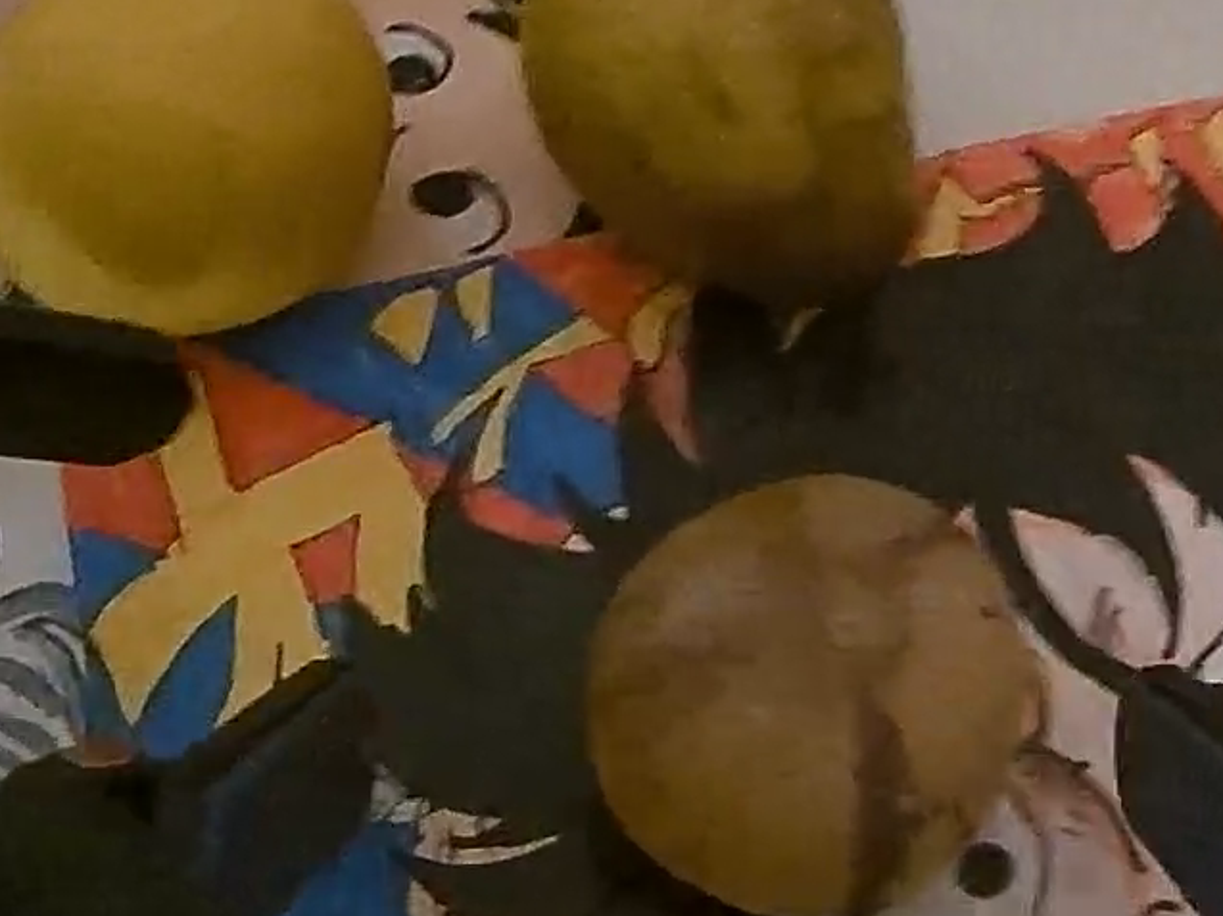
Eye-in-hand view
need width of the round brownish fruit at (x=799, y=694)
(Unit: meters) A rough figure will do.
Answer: 0.05 m
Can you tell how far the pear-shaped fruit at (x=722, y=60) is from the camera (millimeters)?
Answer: 180 mm
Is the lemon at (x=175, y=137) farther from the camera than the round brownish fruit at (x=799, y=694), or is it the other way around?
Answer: The lemon
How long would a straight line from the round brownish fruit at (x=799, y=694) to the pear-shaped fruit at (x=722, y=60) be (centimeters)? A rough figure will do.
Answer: 8 cm
